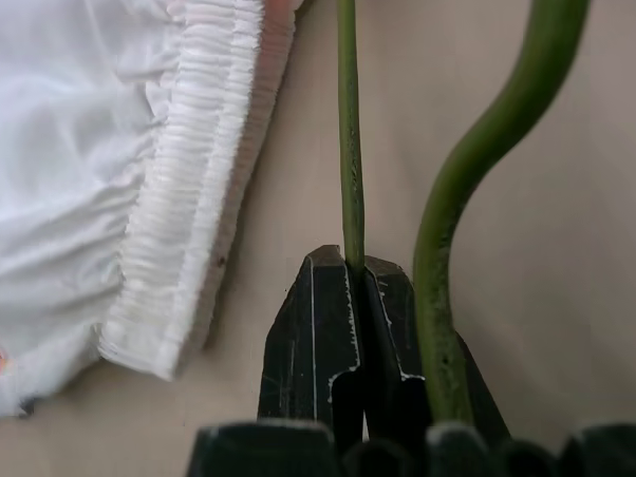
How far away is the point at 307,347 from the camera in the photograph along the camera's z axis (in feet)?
0.20

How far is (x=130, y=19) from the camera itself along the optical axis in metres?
0.14

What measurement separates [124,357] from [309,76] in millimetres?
104

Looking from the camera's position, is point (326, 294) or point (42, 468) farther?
point (42, 468)

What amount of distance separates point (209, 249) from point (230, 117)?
4.0 cm

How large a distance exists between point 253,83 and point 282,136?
19 mm

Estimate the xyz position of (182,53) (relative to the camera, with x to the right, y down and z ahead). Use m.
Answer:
(-0.043, -0.059, 0.132)

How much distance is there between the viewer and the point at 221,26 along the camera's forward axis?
12.8 centimetres

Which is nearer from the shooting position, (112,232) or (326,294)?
(326,294)

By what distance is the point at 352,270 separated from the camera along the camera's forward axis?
8.0cm

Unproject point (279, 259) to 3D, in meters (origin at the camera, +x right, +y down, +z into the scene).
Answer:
(-0.012, 0.006, 0.131)

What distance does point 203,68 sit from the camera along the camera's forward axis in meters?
0.13

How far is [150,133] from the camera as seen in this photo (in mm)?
133

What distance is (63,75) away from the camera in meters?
0.15

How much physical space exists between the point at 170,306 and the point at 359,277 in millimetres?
67

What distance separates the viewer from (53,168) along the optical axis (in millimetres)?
141

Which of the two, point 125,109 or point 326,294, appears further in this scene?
point 125,109
